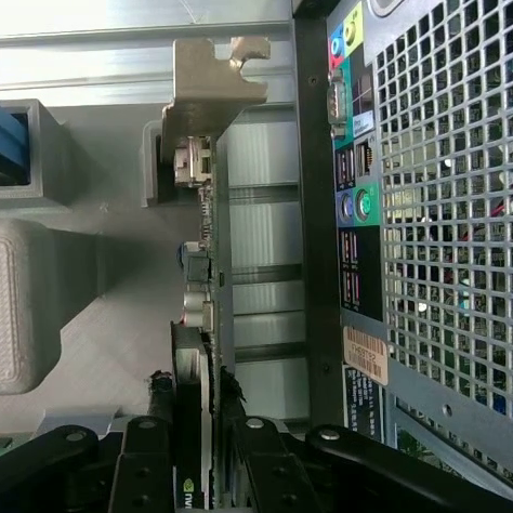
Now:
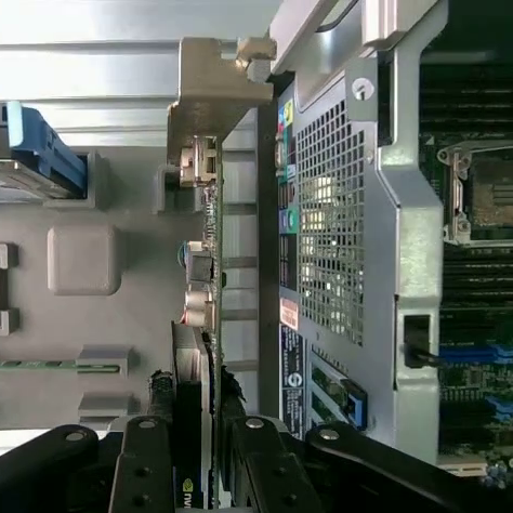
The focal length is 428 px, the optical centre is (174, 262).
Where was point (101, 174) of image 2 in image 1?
[55, 147]
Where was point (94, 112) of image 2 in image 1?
[47, 57]
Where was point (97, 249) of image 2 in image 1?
out of view
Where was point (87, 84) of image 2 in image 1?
[34, 16]
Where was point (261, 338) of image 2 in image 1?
[315, 387]
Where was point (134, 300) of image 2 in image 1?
[120, 338]
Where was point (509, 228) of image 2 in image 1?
out of view
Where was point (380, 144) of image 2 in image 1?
out of view
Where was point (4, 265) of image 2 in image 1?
out of view
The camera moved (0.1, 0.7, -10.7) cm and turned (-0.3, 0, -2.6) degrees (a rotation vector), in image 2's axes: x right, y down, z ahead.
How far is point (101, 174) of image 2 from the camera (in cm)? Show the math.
Match in image 1: (55, 147)
Lens distortion: small
Corrected for the turn = (55, 147) rotated by (0.3, 0, 2.6) degrees = (60, 139)
Parallax in x = 60 - 101 = -41 px
Pixels from centre = 60 - 174 = -114 px
Depth = (focal length * move right - pixels from centre * move ahead) / parallax = (428 * 0.1 - (-114) * (-10.7)) / (-41) = (42.8 - 1219.8) / (-41) = -1177 / (-41) = 28.7 cm
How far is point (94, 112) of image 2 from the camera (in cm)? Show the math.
Match in image 1: (47, 57)
Lens distortion: small
Corrected for the turn = (47, 57) rotated by (0.3, 0, 2.6) degrees = (56, 49)
Parallax in y = 49 - 112 = -63 px
Pixels from centre = 49 - 262 = -213 px
Depth = (focal length * move down - pixels from centre * move ahead) / parallax = (428 * 0.7 - (-213) * (-10.7)) / (-63) = (299.6 - 2279.1) / (-63) = -1979.5 / (-63) = 31.4 cm
